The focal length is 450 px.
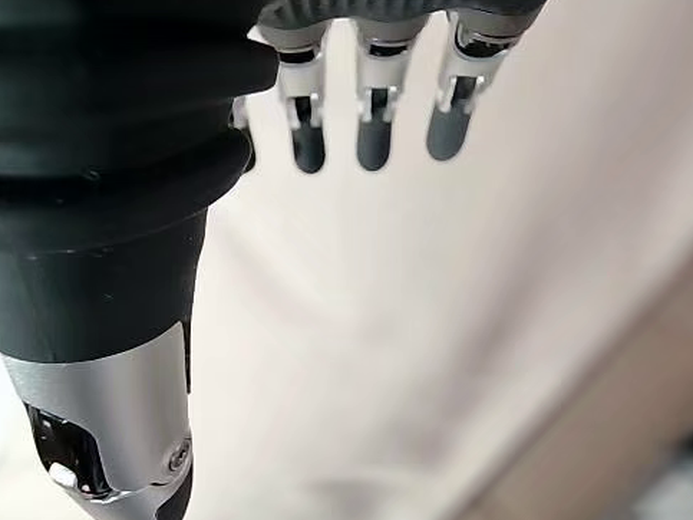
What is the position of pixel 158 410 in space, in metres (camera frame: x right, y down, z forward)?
(-0.032, 0.026, 0.075)

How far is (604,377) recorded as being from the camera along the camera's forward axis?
1.243 ft

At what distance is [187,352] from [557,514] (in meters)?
0.42

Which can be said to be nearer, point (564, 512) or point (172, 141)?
point (172, 141)

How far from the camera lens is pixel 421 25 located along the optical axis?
132 mm

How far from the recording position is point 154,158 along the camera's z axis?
55 millimetres

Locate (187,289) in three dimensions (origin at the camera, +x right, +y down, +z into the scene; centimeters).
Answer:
(-2.6, 0.5, 7.1)

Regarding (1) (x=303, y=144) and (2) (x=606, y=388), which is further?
(2) (x=606, y=388)

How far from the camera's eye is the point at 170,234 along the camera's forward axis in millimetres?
62

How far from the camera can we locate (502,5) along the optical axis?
105 millimetres

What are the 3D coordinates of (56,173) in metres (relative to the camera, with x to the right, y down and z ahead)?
(-0.032, -0.010, 0.048)

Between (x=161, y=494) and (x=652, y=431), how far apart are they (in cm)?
40.5

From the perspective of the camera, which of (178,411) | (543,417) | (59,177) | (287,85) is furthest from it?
(543,417)

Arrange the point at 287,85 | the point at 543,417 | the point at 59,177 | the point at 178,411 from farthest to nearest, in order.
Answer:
the point at 543,417
the point at 287,85
the point at 178,411
the point at 59,177

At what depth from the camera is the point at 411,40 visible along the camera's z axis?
0.475ft

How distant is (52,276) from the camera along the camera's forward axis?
0.05m

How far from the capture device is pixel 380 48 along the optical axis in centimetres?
14.5

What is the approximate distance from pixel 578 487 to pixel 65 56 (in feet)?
1.48

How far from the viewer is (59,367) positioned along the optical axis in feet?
0.20

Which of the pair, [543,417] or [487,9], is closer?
[487,9]

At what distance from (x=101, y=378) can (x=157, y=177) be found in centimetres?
3.3

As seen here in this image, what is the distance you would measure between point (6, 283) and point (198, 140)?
30 mm
